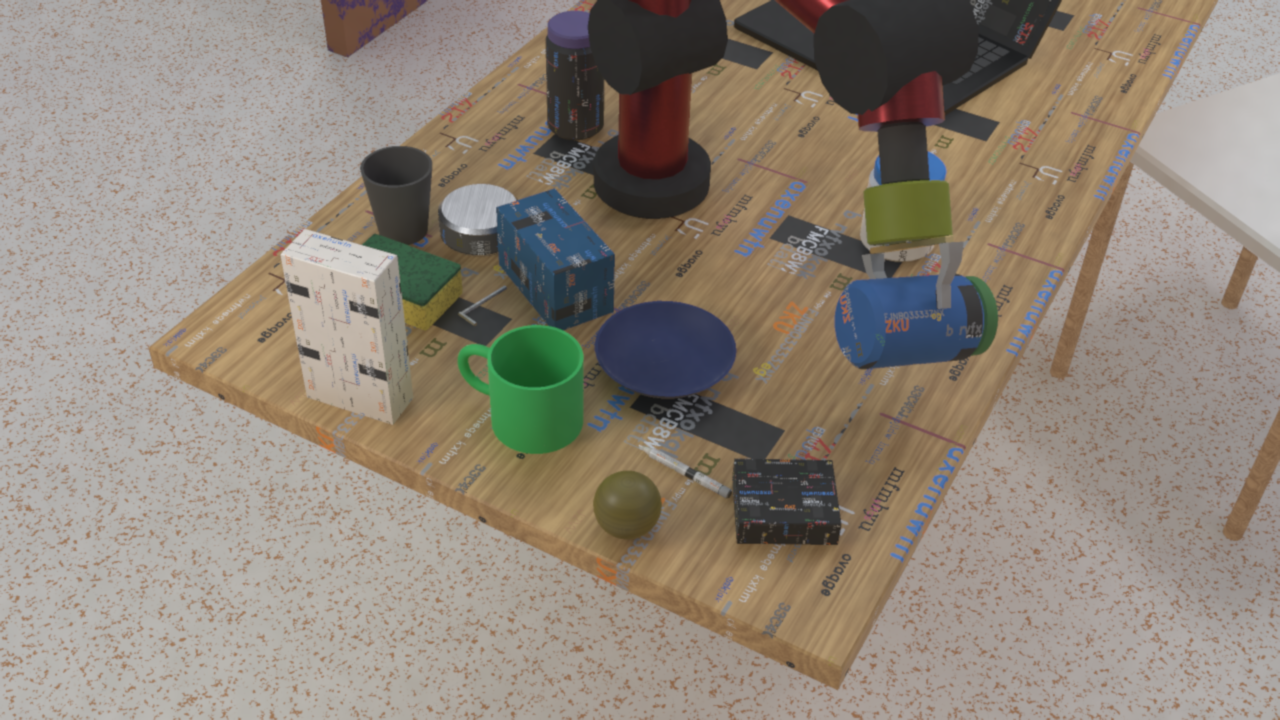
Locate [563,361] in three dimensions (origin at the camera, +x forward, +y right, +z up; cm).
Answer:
(127.4, -6.8, -0.1)

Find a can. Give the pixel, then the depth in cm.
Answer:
(472, 218), 144.0 cm

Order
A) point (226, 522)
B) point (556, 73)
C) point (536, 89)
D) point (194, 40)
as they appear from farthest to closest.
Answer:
point (194, 40), point (226, 522), point (536, 89), point (556, 73)

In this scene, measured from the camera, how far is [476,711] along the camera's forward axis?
1.808 meters

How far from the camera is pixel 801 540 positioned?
3.867 feet

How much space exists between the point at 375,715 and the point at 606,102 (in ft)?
2.685

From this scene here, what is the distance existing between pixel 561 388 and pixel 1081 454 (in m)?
1.219

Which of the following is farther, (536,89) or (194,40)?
(194,40)

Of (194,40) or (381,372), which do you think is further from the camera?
(194,40)

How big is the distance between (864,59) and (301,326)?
1.745 ft

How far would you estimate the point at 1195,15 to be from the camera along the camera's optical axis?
1856 millimetres

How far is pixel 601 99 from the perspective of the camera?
1.587 m

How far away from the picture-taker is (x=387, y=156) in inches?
57.11

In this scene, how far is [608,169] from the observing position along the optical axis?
150.9 centimetres

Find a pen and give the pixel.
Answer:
(688, 472)

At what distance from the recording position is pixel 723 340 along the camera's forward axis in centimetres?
133.9

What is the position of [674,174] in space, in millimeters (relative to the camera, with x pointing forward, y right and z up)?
(1503, 36, 196)

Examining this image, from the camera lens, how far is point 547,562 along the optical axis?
6.522 feet

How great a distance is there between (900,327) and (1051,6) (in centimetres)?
73.5
